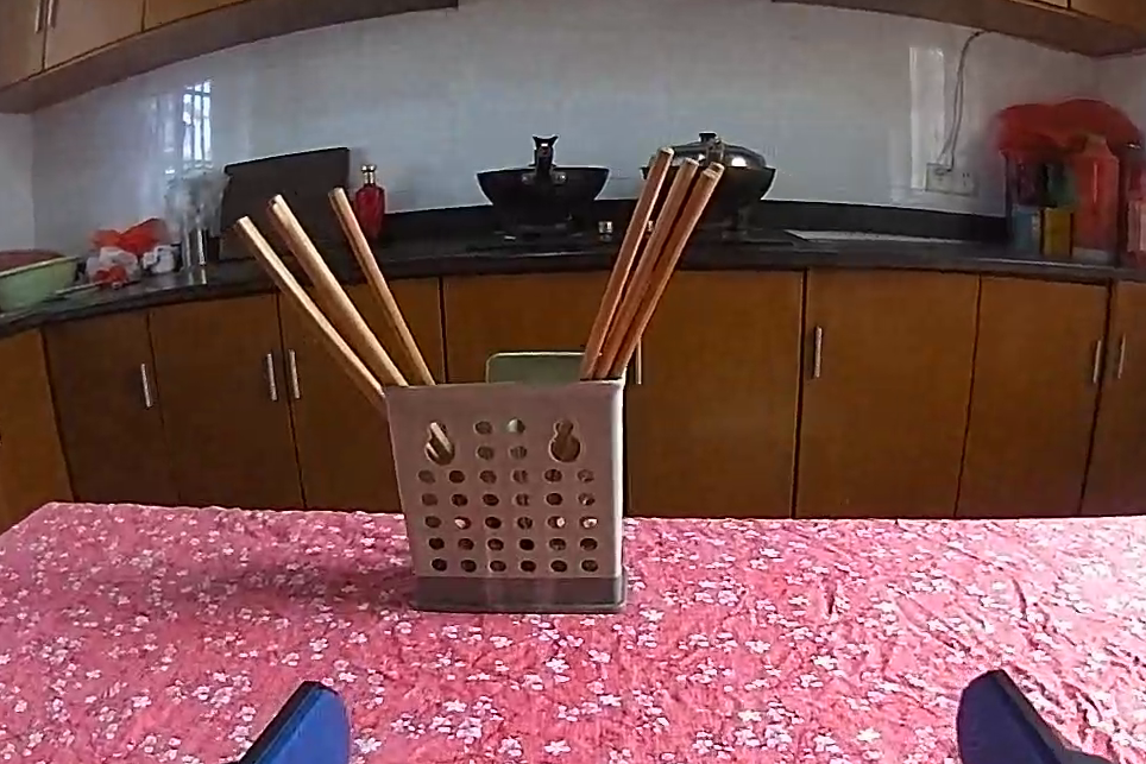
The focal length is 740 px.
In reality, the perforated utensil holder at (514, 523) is 128 mm wide.
